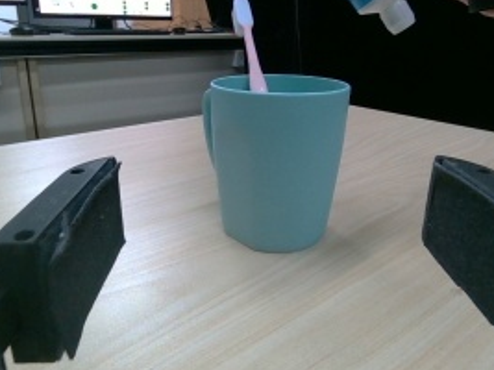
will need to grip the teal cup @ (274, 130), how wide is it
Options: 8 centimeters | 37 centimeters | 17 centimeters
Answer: 8 centimeters
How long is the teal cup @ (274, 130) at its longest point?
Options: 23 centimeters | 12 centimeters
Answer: 12 centimeters
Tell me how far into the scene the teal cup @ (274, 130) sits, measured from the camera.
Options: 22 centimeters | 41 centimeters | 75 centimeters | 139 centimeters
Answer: 22 centimeters
